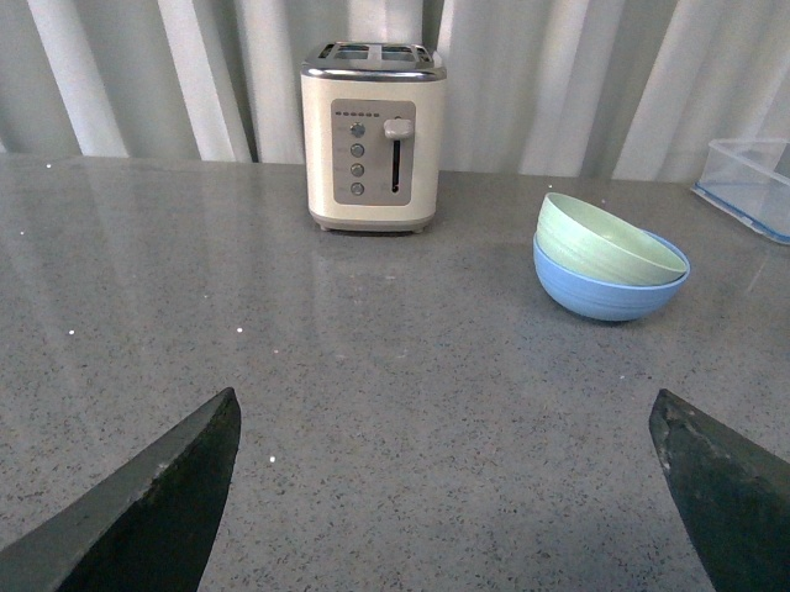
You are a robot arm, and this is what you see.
**Question:** What's the horizontal offset of the cream toaster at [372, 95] from the tool tip in this view?
A: 3.0 centimeters to the left
B: 3.0 centimeters to the right
**Answer:** A: 3.0 centimeters to the left

**Question:** Report the depth value at the cream toaster.
A: 105.5 centimeters
B: 48.3 centimeters
**Answer:** B: 48.3 centimeters

**Question:** Fingertips to the blue bowl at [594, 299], what's the distance?
A: 35.0 centimeters
B: 75.6 centimeters
**Answer:** A: 35.0 centimeters

